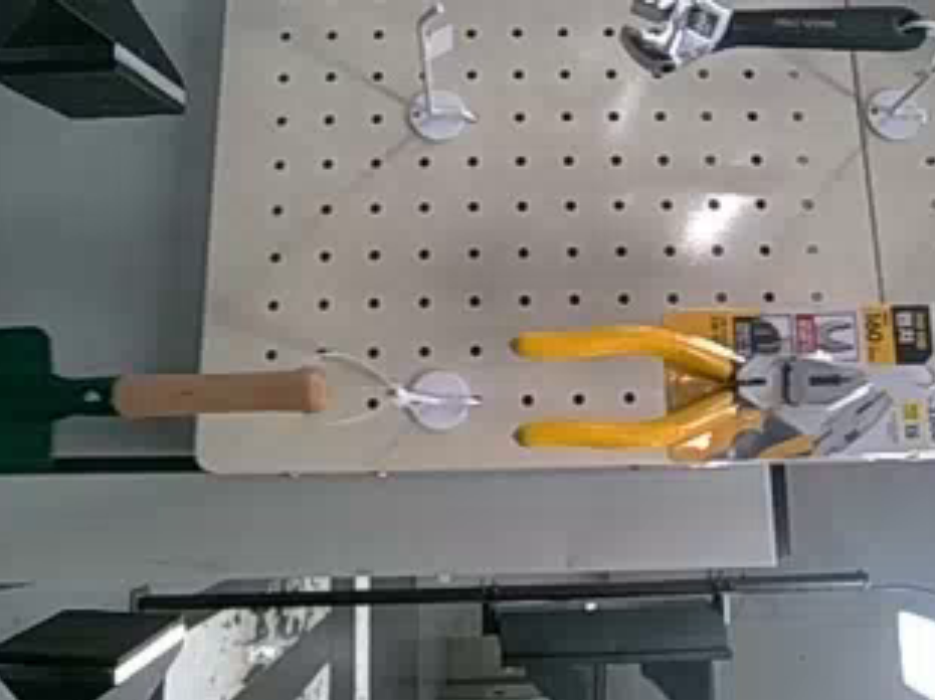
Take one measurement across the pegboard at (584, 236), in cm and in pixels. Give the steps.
Real span: about 39.2 cm
Endpoints: (212, 236), (870, 236)
Apparent span = 870 - 212 = 658 px
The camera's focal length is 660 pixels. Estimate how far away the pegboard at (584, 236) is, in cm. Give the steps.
Distance from the camera = focal length * real span / apparent span = 660 * 39.2 / 658 = 39.3 cm
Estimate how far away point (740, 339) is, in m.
0.296
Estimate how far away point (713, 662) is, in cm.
211.5
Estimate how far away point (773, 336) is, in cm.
29.8
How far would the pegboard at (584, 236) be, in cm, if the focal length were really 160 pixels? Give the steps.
Distance from the camera = focal length * real span / apparent span = 160 * 39.2 / 658 = 9.5 cm
